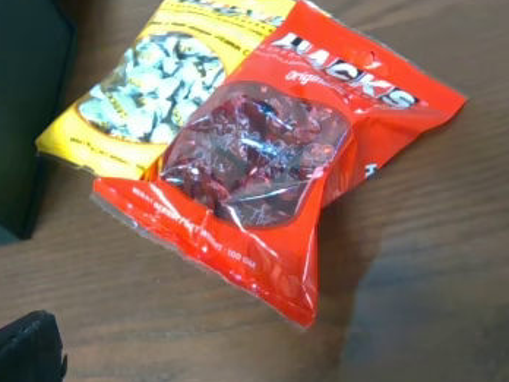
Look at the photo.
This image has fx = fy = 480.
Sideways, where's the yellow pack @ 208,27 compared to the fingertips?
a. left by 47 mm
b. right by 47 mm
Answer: a
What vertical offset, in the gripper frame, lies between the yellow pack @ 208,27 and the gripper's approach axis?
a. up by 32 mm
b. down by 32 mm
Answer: a
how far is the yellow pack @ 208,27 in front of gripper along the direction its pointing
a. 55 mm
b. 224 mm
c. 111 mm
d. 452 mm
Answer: b
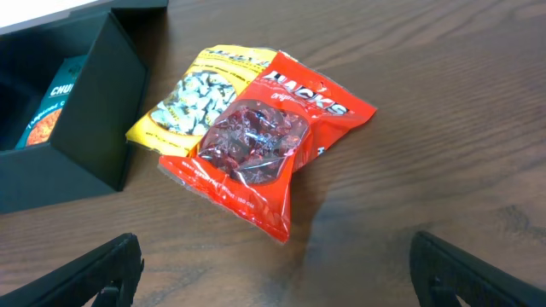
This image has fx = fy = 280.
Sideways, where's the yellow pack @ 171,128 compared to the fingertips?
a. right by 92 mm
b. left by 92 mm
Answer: b
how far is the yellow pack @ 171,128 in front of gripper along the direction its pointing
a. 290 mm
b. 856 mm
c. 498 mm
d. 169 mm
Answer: d
